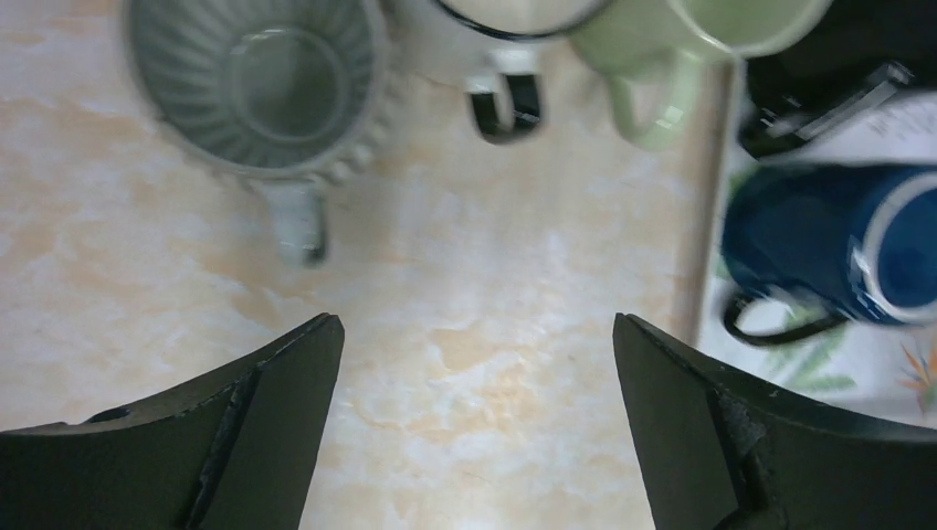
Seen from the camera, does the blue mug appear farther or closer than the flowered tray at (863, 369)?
Closer.
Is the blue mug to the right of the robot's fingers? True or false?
True.
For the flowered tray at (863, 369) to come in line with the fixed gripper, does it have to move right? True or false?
False.
